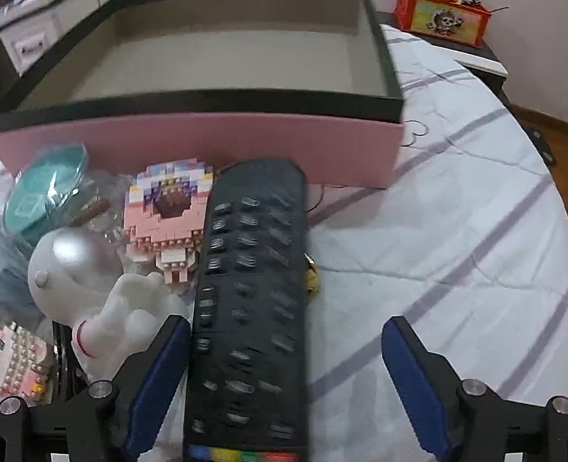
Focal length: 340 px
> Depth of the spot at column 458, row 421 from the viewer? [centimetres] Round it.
Maybe 6 cm.
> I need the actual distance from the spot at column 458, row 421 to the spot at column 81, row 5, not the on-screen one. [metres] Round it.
1.36 m
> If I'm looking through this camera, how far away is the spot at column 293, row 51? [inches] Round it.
Maybe 11 in.
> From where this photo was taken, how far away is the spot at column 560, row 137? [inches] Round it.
Somewhere near 52 in.
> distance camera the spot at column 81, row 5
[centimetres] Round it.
Maybe 83 cm.
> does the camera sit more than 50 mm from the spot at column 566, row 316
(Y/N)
Y
